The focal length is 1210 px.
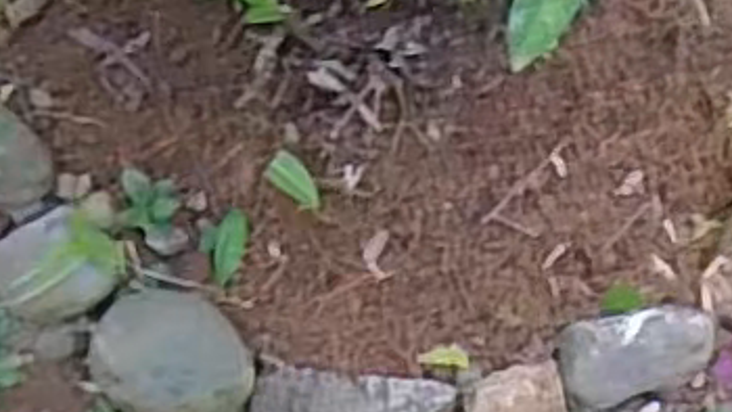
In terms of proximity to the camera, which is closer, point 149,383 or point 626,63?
point 149,383

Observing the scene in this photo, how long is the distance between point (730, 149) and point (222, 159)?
0.439m

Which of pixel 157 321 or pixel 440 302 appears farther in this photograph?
pixel 440 302

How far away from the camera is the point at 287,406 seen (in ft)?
3.093

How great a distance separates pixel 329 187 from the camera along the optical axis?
0.974m

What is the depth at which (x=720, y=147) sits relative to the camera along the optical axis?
3.435 ft

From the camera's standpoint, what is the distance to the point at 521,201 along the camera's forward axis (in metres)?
1.009

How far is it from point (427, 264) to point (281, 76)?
19.6 cm

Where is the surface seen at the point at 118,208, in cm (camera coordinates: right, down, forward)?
(-19.2, 0.1, 95.5)

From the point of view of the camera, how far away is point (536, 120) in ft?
3.379

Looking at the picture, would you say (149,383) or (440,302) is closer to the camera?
(149,383)

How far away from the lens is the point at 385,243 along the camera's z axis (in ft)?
3.280

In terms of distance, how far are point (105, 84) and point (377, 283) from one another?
27.2 cm

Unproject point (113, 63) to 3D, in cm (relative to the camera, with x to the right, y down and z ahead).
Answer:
(-20.4, -11.5, 99.1)

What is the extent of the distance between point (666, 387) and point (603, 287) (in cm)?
9.5

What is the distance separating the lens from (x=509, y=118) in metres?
1.023

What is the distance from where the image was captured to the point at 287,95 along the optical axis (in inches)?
37.94

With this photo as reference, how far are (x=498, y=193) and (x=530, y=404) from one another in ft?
0.586

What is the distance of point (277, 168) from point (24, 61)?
8.91 inches

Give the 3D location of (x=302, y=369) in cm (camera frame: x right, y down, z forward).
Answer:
(-4.9, 12.7, 95.3)

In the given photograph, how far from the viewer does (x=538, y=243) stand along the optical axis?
1001 mm
